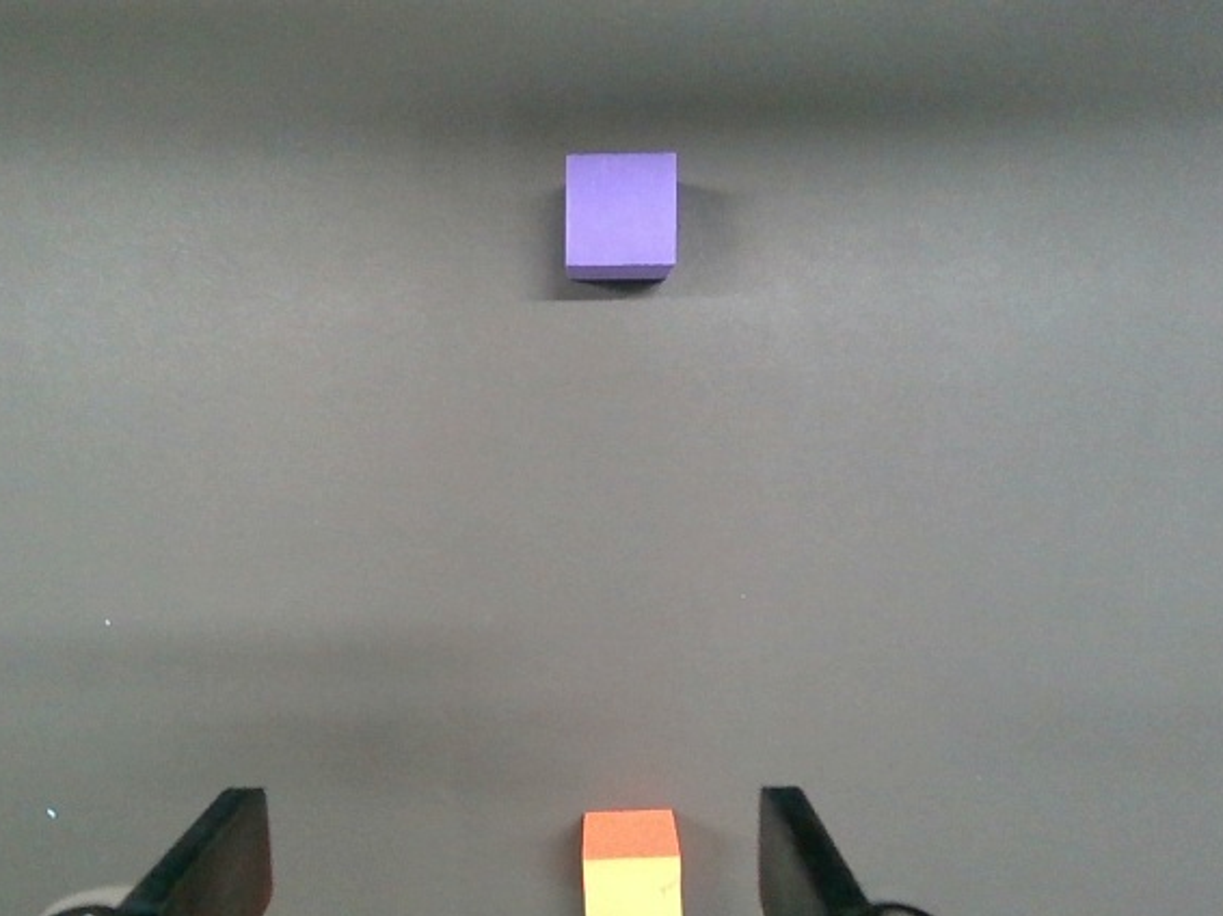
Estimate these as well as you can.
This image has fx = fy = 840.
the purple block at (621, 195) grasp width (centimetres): 5.9
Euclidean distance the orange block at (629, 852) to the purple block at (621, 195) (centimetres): 38.9
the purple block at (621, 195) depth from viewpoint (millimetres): 458
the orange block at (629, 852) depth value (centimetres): 51.8
